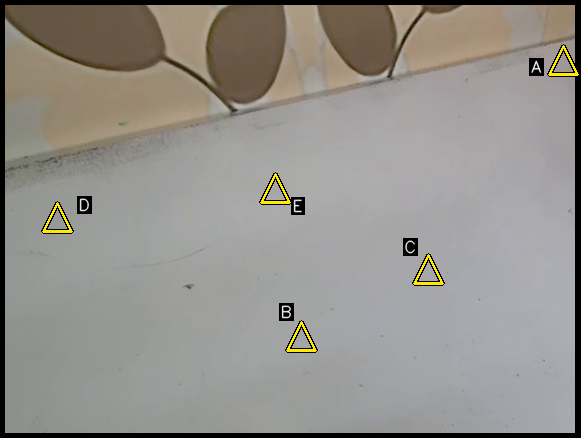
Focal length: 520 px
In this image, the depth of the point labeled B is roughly 35 centimeters.
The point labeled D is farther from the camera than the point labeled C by 10 centimeters.
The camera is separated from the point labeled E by 45 centimeters.
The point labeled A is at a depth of 53 centimeters.
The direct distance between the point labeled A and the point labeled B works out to 41 centimeters.
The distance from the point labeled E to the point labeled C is 15 centimeters.
